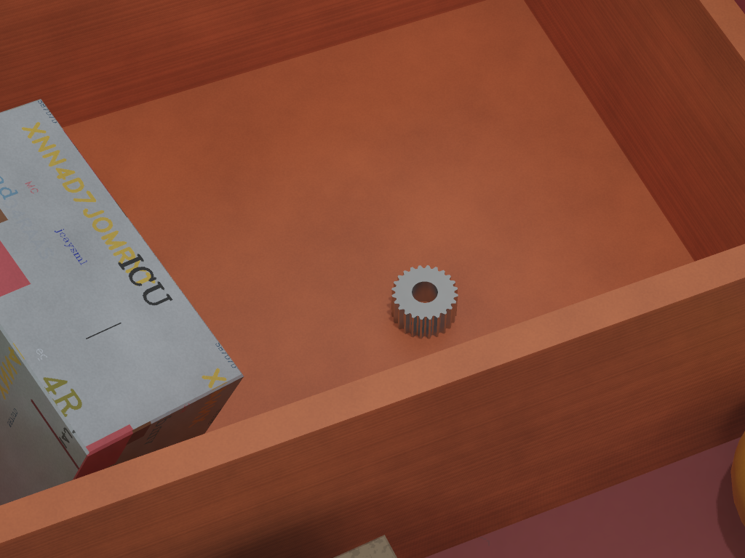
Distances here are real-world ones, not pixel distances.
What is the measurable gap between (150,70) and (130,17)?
0.035 meters

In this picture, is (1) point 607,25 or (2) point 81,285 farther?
(1) point 607,25

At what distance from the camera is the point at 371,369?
62.2 cm

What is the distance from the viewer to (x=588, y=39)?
2.237ft

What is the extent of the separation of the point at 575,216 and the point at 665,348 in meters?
0.152

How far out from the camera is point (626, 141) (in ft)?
2.227

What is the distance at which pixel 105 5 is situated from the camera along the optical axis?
64.8 cm

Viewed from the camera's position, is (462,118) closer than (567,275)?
No

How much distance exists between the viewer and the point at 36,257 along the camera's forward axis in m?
0.509

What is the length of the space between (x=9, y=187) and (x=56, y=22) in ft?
0.480

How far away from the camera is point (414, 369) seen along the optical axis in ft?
1.589

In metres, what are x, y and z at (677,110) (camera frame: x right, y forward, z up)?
(0.120, 0.622, 0.067)

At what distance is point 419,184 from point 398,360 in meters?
0.089

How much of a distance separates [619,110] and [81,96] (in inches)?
9.13

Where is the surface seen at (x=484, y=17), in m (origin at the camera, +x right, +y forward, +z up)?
(0.052, 0.733, 0.122)

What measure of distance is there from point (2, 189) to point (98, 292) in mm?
47

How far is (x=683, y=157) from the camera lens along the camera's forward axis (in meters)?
0.630

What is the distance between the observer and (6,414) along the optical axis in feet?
1.667

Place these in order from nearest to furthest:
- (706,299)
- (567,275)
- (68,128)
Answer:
1. (706,299)
2. (567,275)
3. (68,128)

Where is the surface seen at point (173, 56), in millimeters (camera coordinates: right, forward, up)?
(-87, 687, 97)

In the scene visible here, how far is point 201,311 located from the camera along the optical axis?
2.093 feet

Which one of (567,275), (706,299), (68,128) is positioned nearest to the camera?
(706,299)

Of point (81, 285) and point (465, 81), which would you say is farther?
point (465, 81)
